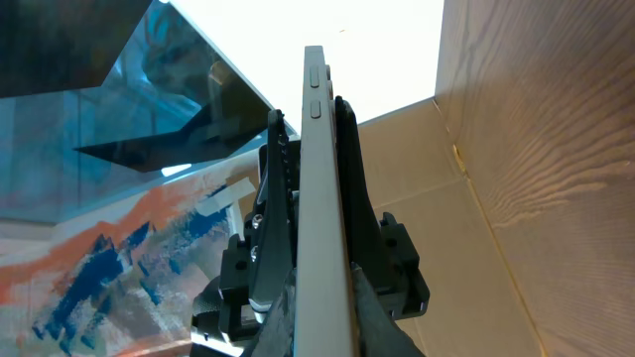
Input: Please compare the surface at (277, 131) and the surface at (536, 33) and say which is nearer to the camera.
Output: the surface at (277, 131)
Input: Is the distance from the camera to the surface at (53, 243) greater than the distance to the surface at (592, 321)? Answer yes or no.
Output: yes
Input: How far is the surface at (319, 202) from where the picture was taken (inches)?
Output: roughly 3.5 in
